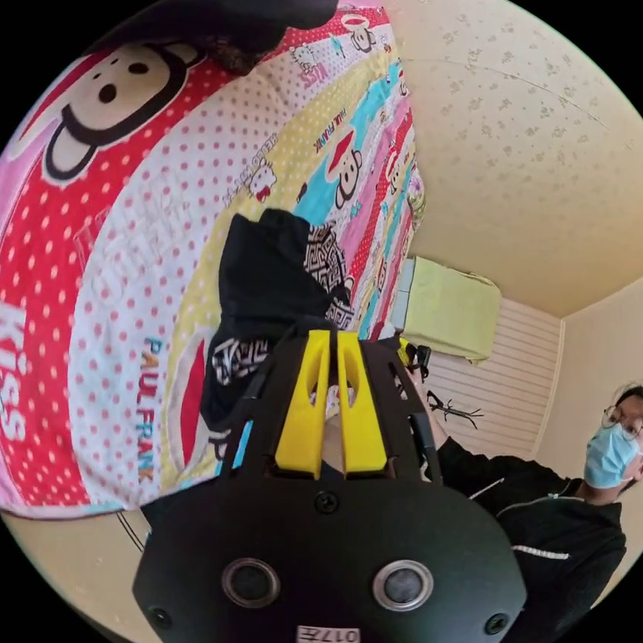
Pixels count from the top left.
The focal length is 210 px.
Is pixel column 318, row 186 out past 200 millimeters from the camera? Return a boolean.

true

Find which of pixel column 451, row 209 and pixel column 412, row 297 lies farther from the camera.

Pixel column 412, row 297 is more distant.

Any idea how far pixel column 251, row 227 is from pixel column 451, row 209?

I'd say 1849 millimeters.

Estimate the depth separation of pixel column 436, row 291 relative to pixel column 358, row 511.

2155 millimeters behind.

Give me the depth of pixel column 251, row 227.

Approximately 262 millimeters.

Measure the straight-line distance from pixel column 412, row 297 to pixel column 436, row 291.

roughly 310 millimeters

